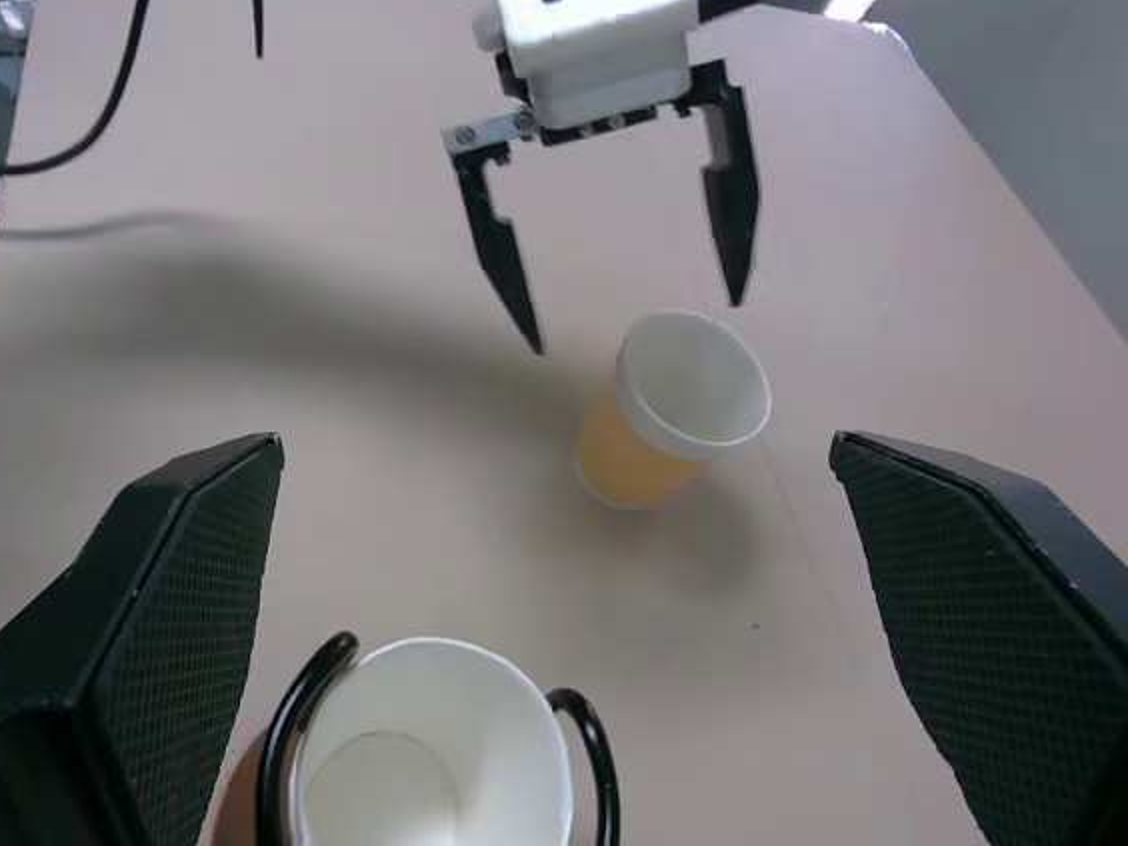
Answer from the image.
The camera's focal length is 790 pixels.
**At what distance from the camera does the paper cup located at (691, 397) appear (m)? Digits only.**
0.363

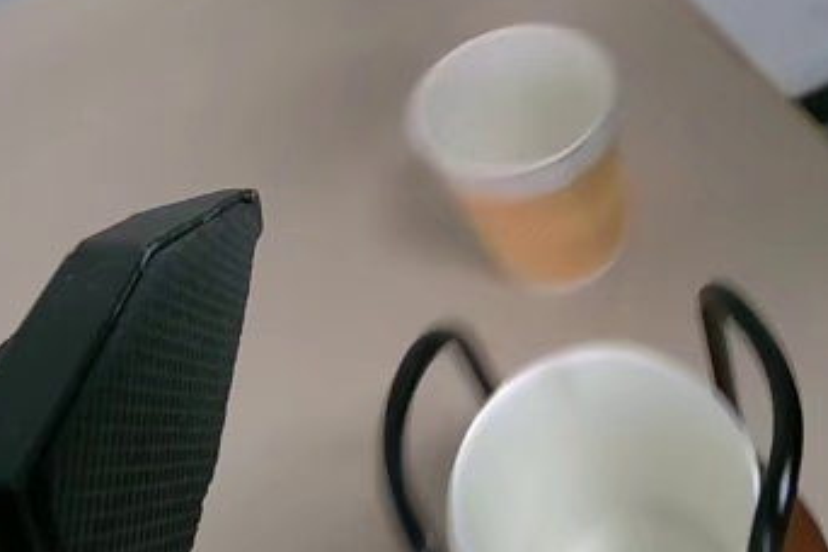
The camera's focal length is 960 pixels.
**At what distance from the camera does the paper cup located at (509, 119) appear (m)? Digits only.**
0.336

